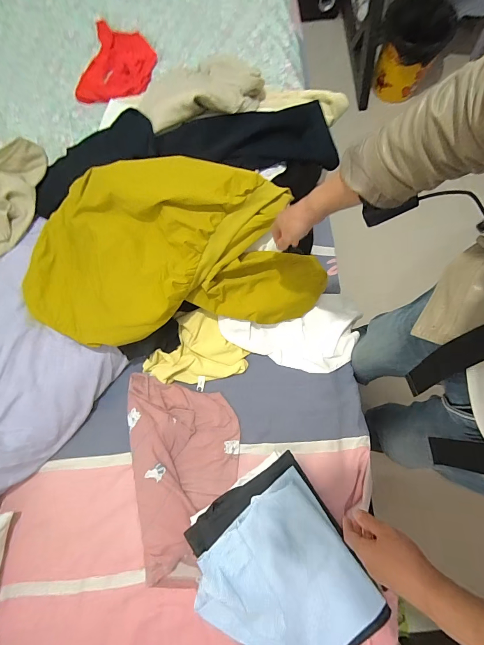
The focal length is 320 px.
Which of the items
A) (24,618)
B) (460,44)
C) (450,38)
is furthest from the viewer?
(460,44)

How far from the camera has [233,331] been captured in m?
0.745

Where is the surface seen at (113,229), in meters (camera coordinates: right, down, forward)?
(-0.259, -0.187, 0.651)

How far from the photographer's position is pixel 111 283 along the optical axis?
2.153 feet

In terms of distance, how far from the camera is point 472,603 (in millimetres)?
311

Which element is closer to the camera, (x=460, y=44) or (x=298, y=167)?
(x=298, y=167)

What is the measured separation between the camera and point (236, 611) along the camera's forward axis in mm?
566

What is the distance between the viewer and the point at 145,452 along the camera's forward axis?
716 mm

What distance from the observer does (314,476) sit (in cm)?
80.4

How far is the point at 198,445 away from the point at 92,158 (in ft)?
2.326

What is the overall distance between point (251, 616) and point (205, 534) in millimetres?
148

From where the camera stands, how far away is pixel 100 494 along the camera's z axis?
2.421 ft

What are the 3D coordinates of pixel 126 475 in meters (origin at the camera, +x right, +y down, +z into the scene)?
(-0.265, 0.351, 0.740)

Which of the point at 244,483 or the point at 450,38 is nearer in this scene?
the point at 244,483

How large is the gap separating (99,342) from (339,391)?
1.797 feet

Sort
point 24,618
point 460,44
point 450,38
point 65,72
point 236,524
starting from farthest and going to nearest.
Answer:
point 460,44 > point 450,38 > point 65,72 > point 24,618 > point 236,524

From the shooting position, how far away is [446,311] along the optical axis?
357 mm

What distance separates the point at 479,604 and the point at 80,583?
2.476 feet

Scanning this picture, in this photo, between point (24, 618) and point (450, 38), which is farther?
point (450, 38)

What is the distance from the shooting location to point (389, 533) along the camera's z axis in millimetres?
394

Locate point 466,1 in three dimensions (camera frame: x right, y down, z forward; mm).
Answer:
(834, -1193, 1199)

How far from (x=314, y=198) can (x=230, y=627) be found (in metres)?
0.732

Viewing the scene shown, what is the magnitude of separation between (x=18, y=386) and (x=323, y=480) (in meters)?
0.743
